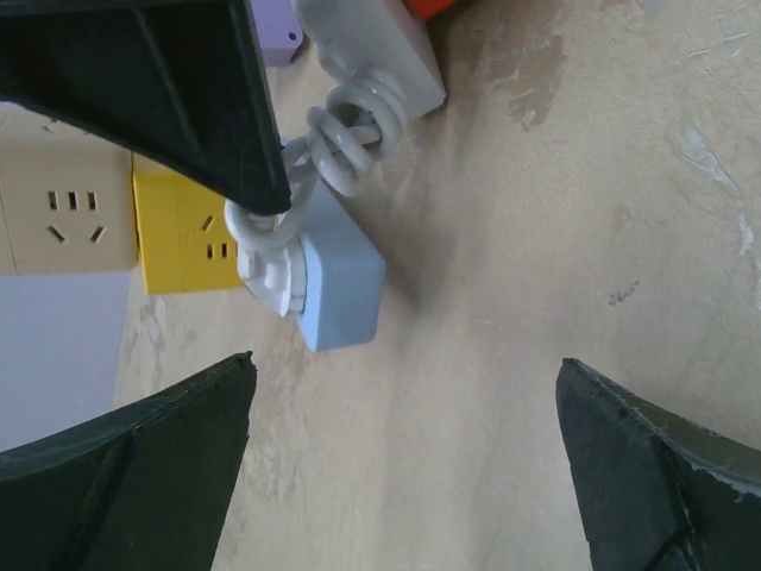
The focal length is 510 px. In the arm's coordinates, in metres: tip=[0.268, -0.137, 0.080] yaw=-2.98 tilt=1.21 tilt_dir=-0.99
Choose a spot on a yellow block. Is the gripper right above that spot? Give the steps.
Yellow block: pixel (186, 243)
Where the gripper would land: (535, 376)
Offset right in the picture: about -0.111 m
Offset up in the picture: about 0.056 m
Picture right, in the arm's axes = (cos(yaw), sin(yaw)) = (cos(-2.98), sin(-2.98)) = (-0.987, -0.161)
Picture up, in the arm's axes = (-sin(yaw), cos(yaw)) = (0.161, -0.987)
Move = offset right * picture right + offset up * picture up = -0.111 * (-0.987, -0.161) + 0.056 * (0.161, -0.987) = (0.119, -0.037) m
New position = tip + move = (0.268, -0.137) + (0.119, -0.037) = (0.387, -0.174) m
Length of the move = sqrt(0.119^2 + (-0.037)^2) = 0.125 m
Lined up (within 0.02 m)? 0.125 >= 0.02, so no
